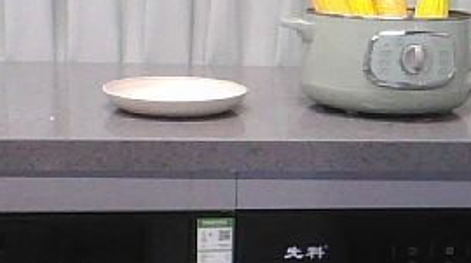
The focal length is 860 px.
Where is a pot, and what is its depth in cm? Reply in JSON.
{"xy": [368, 63], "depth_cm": 110.5}
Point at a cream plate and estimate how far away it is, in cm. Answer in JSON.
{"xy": [143, 94], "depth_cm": 120.2}
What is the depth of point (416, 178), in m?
1.043
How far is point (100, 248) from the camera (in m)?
1.018
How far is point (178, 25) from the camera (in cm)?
160.2
